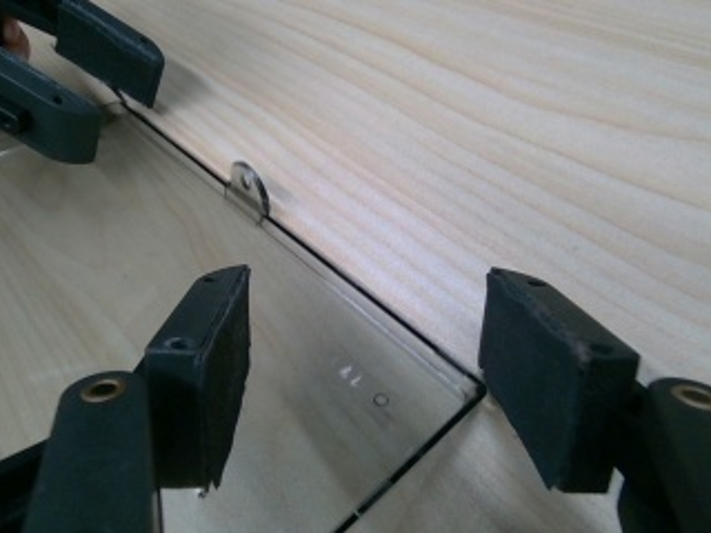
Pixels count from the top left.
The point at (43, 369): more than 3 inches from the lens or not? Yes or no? Yes
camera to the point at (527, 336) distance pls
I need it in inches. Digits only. 3
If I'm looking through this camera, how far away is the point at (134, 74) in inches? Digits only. 7
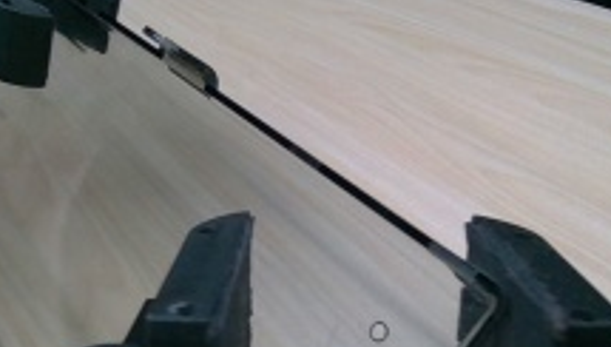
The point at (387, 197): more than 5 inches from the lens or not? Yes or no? Yes
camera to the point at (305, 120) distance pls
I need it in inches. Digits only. 13
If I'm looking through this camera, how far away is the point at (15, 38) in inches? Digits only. 7
